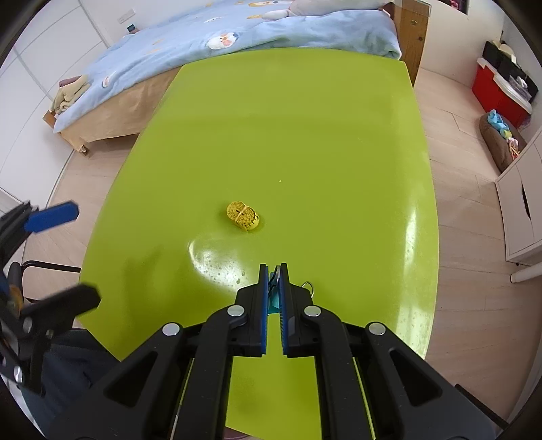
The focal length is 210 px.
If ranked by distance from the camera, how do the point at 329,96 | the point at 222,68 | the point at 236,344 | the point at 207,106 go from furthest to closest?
the point at 222,68 > the point at 207,106 > the point at 329,96 > the point at 236,344

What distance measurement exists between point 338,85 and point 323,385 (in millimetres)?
332

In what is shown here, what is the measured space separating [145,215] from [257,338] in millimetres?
215

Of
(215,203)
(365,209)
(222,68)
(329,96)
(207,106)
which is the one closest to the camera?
(365,209)

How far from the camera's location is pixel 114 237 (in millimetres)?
218

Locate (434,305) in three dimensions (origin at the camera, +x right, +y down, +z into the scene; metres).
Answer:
(0.154, 0.081, 0.138)

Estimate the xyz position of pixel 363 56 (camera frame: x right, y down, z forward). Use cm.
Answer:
(17.7, -31.2, 27.8)

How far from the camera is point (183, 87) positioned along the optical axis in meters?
0.33

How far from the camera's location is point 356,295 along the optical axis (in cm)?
15.3

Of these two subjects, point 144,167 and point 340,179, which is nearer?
point 340,179

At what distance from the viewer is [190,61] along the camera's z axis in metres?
0.39

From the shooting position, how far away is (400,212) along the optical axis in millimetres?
172

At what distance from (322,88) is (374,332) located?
0.984 feet

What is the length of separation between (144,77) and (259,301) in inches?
27.79

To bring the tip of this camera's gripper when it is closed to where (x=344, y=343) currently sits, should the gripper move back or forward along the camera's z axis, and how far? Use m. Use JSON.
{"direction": "back", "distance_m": 0.069}

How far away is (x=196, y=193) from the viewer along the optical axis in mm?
215

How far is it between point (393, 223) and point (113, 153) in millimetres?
1394

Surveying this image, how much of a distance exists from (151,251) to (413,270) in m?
0.26

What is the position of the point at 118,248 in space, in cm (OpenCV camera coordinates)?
(-19.4, 3.7, 21.1)

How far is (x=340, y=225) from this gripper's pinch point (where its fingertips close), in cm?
8.3

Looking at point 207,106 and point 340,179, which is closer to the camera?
point 340,179

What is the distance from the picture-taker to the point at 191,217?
205 mm

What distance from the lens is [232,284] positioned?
0.17 meters

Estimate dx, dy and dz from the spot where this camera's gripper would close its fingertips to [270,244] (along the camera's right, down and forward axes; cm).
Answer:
(-0.2, -1.5, 5.2)

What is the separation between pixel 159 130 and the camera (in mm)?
280

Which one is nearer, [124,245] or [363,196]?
[363,196]

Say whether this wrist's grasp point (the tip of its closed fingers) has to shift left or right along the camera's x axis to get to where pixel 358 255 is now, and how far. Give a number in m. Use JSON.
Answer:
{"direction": "right", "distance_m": 0.073}
